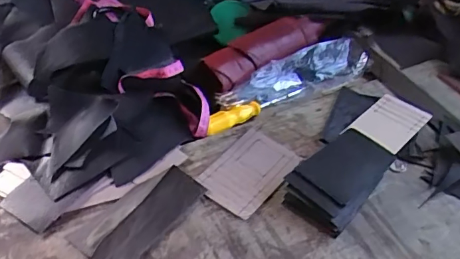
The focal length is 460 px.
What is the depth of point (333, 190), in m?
0.59
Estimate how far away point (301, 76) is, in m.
0.73
